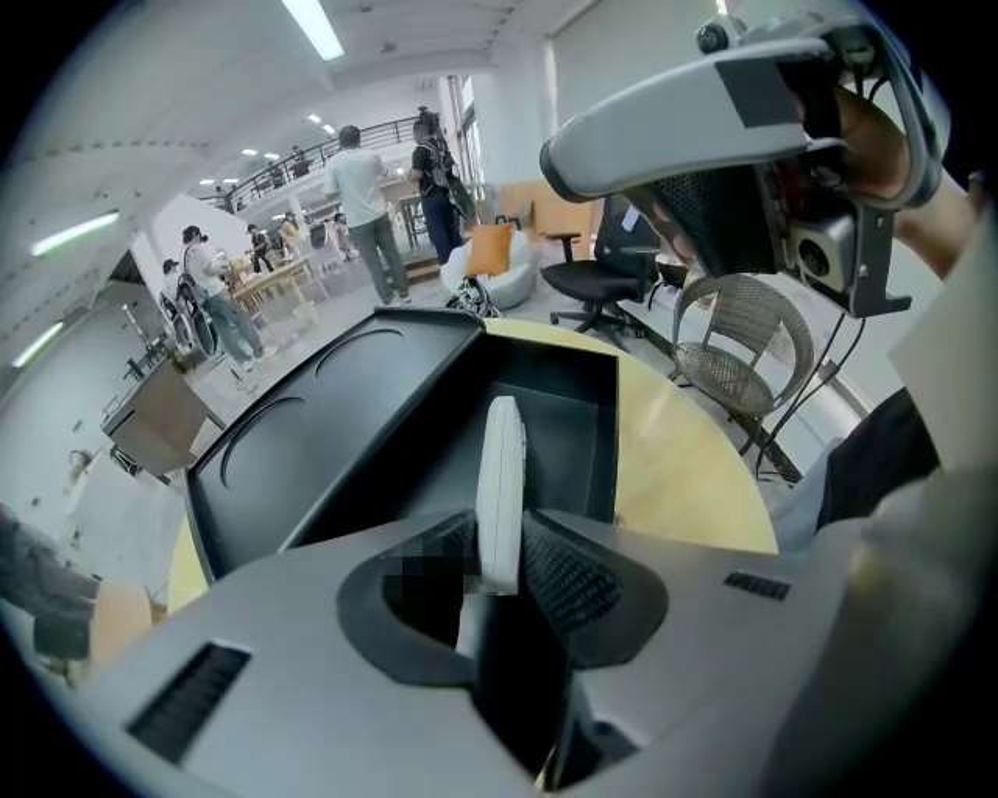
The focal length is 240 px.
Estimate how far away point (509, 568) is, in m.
0.09
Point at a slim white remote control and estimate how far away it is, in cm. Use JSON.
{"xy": [499, 476], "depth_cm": 10.3}
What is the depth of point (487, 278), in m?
1.96
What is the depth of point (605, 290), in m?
1.12
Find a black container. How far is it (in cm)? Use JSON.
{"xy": [549, 410], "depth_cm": 21.1}
